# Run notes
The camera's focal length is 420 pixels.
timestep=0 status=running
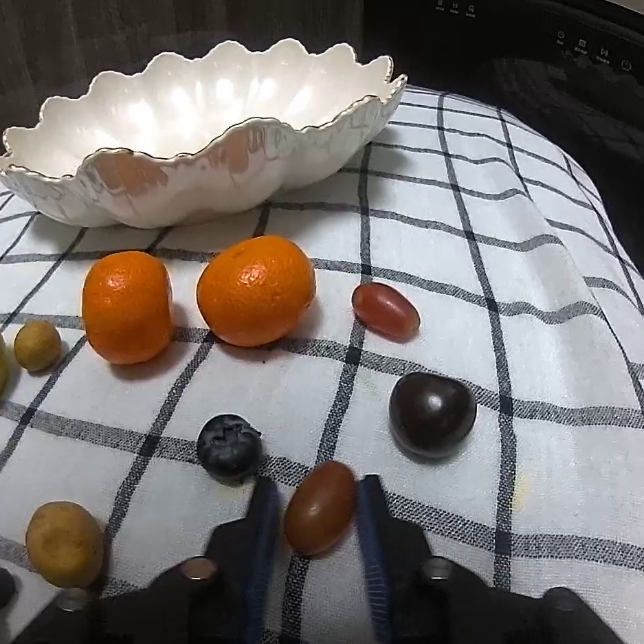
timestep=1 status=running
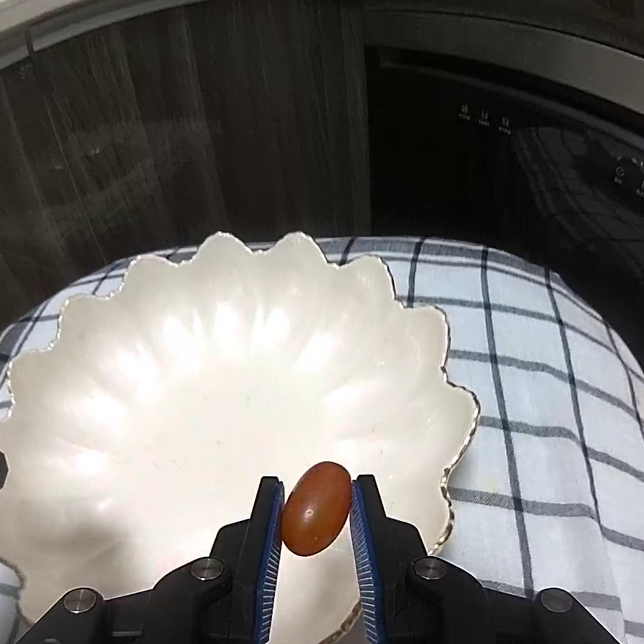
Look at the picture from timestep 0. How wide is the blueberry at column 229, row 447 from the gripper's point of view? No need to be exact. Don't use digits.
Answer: Two centimetres.
